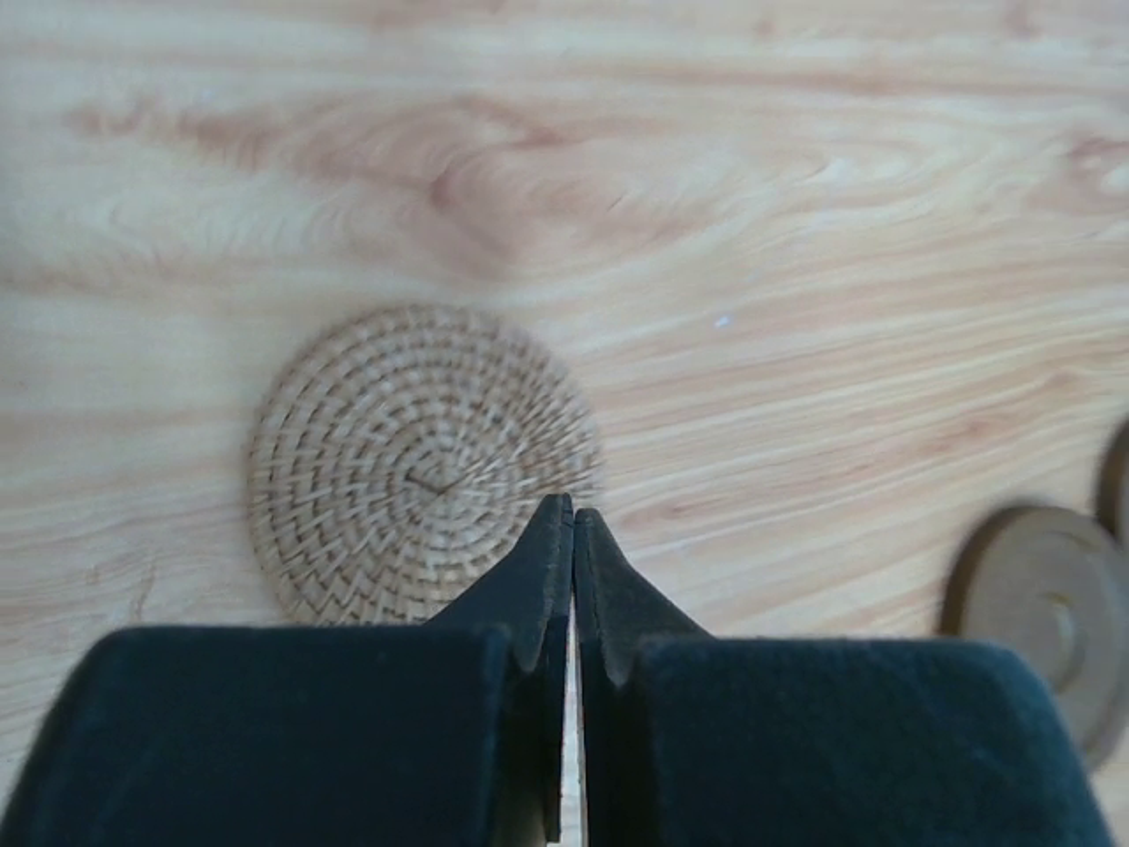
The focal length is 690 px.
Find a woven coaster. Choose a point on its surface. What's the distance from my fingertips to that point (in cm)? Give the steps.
Where the fingertips would meet: pixel (571, 515), depth ≈ 14.9 cm
Woven coaster: pixel (413, 440), depth ≈ 18.8 cm
Forward = object depth - fingertip depth = 18.8 - 14.9 = 3.9 cm
Right of the fingertips ≈ -4.3 cm
Down from the fingertips ≈ -1.6 cm
Straight-line distance = √(forward² + right² + down²) = √(3.9² + (-4.3)² + (-1.6)²) = 6.0 cm
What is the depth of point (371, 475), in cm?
18.3
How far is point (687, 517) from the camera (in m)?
0.224
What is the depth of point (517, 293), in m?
0.206
